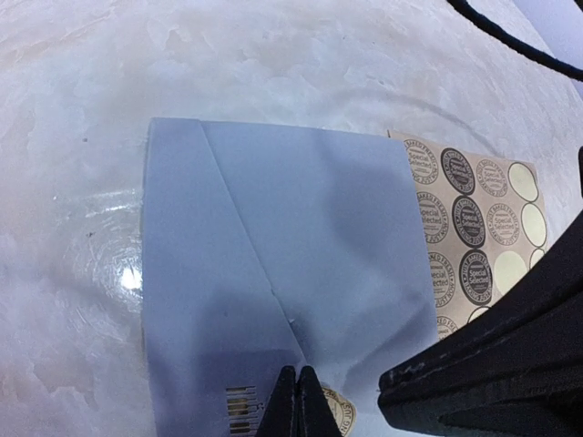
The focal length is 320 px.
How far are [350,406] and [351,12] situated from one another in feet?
0.686

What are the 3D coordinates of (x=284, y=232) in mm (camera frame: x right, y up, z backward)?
(-3, -5, -113)

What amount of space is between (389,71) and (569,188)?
0.200m

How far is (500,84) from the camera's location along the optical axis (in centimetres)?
20.9

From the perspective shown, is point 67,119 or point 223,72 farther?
point 223,72

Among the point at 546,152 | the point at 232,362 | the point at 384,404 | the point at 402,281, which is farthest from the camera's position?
the point at 546,152

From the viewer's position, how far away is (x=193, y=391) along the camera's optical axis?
0.088m

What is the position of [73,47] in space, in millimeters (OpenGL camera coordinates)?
(-100, 78, -108)

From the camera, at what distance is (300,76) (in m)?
0.139

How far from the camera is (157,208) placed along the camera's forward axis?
10.2cm

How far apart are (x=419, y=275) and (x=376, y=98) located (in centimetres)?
8.8

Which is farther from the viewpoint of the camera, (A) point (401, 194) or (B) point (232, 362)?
(A) point (401, 194)

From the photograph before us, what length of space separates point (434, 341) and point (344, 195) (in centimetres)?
7.1

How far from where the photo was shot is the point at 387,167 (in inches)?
5.42

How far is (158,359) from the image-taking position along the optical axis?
0.088 m

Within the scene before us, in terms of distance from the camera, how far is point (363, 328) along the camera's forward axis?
111mm

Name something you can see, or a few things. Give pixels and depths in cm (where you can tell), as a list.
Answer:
- tan sticker sheet (465,218): 14.4 cm
- small barcode (241,405): 9.1 cm
- envelope (273,300): 10.4 cm
- gold round sticker (339,410)

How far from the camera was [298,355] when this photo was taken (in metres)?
0.100
